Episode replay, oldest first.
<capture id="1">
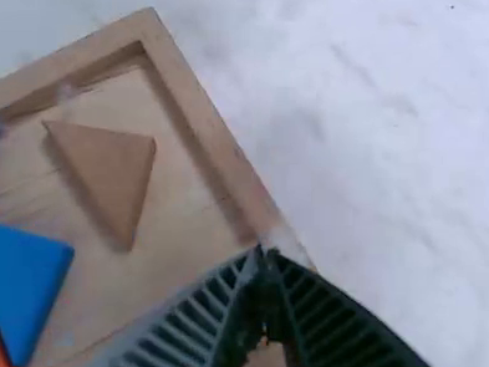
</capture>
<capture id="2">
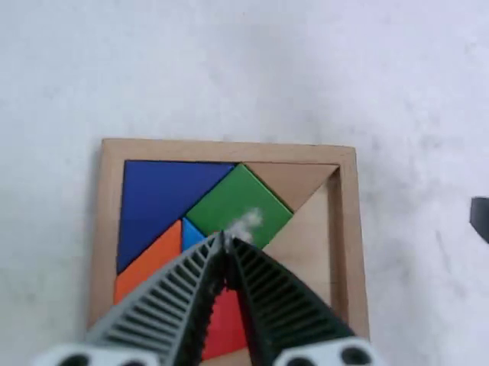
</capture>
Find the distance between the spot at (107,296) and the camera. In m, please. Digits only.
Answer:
0.127
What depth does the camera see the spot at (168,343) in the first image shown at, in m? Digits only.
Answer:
0.100
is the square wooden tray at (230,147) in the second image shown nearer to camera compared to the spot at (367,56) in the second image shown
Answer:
Yes
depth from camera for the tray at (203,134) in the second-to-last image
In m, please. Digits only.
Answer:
0.163
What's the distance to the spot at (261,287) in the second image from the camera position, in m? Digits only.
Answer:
0.098
